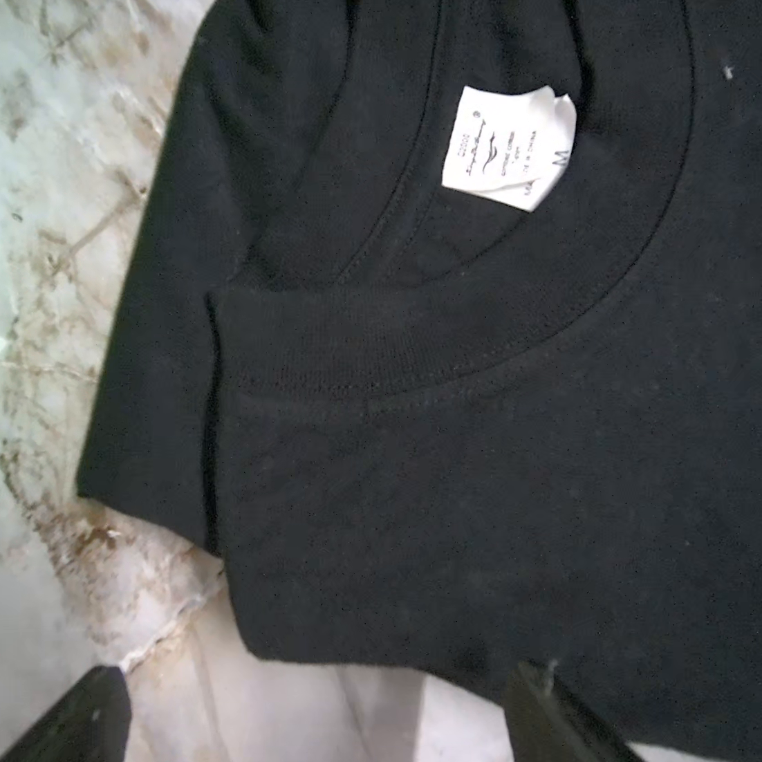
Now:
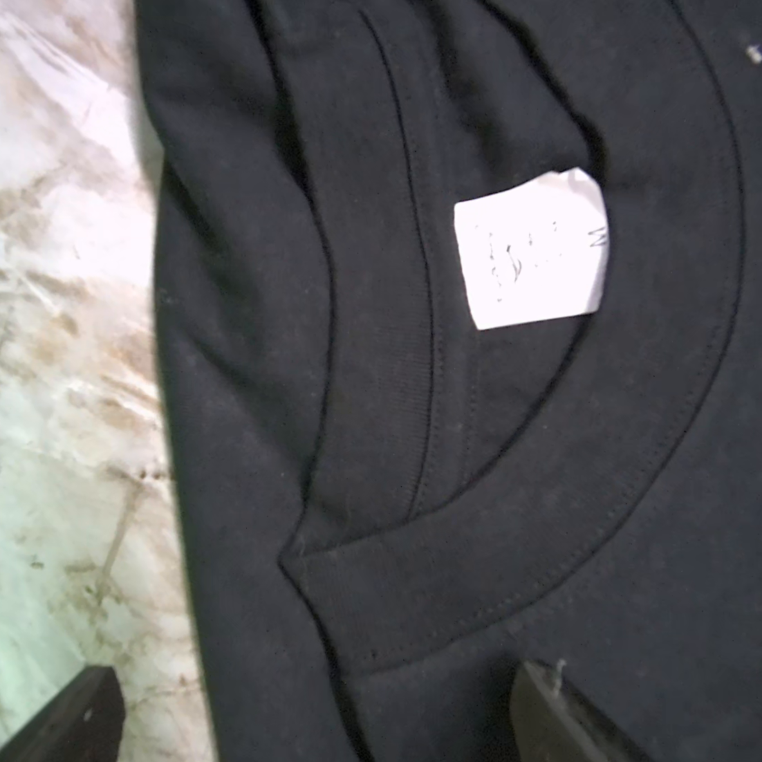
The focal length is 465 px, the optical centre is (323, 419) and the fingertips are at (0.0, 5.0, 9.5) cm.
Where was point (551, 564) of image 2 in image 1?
[422, 371]
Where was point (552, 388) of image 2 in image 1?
[481, 255]
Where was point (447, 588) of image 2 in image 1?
[332, 355]
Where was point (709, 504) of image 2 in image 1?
[565, 388]
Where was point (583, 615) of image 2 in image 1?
[432, 422]
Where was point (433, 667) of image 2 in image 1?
[296, 411]
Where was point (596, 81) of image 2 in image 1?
[607, 41]
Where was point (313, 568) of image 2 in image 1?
[232, 296]
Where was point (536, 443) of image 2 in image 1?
[451, 284]
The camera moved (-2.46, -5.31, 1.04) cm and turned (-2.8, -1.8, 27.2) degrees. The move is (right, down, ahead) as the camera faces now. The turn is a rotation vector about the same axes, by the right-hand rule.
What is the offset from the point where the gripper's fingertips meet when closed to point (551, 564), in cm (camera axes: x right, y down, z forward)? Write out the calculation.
In image 1: (422, 371)
Lens distortion: small
Corrected for the turn = (422, 371) rotated by (2.8, 1.8, -27.2) degrees = (399, 304)
Parallax in y = 304 - 564 = -260 px
Pixels from centre = 304 - 419 = -115 px
Depth = (focal length * move down - pixels from centre * move ahead) / parallax = (465 * (-5.31) - (-115) * 1.04) / (-260) = (-2469.15 - (-119.6)) / (-260) = -2349.55 / (-260) = 9.0 cm
Right of the camera: about 4.4 cm
Down from the camera: about 2.6 cm
Offset = (right, down, depth) - fingertips = (4.4, 2.6, 9.0) - (0.0, 5.0, 9.5) = (4.4, -2.4, -0.5) cm
Between the fingers? no
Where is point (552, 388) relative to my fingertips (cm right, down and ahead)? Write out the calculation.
In image 1: (481, 255)
Lens distortion: small
Corrected for the turn = (481, 255) rotated by (2.8, 1.8, -27.2) degrees = (399, 169)
Parallax in y = 169 - 388 = -219 px
Pixels from centre = 169 - 419 = -250 px
Depth = (focal length * move down - pixels from centre * move ahead) / parallax = (465 * (-5.31) - (-250) * 1.04) / (-219) = (-2469.15 - (-260)) / (-219) = -2209.15 / (-219) = 10.1 cm
Right of the camera = (x - centre x) * depth / focal length = (552 - 323) * 10.1 / 465 = 5.0 cm
Down from the camera = (y - centre y) * depth / focal length = (388 - 419) * 10.1 / 465 = -0.7 cm
Offset = (right, down, depth) - fingertips = (5.0, -0.7, 10.1) - (0.0, 5.0, 9.5) = (5.0, -5.7, 0.6) cm
Between the fingers? no
